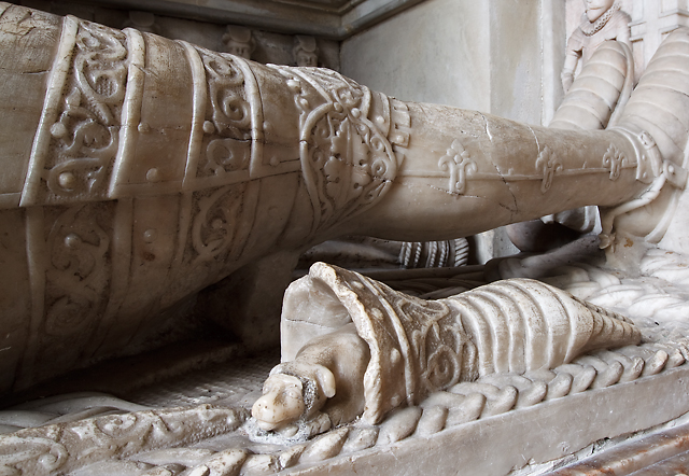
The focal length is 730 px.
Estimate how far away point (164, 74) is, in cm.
63.1
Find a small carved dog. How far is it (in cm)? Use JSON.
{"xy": [317, 385], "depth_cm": 56.5}
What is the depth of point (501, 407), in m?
0.626
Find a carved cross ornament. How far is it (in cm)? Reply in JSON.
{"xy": [458, 167], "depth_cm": 81.9}
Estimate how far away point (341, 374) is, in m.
0.593
